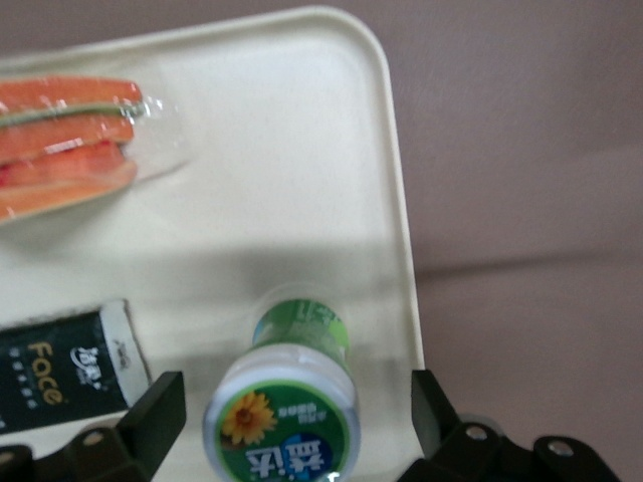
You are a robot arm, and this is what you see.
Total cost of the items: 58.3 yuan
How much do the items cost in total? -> 58.3 yuan
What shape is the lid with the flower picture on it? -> The lid is round.
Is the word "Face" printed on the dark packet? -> Yes, it is.
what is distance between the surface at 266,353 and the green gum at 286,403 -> about 1.8 cm
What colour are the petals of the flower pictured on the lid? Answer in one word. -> Yellow
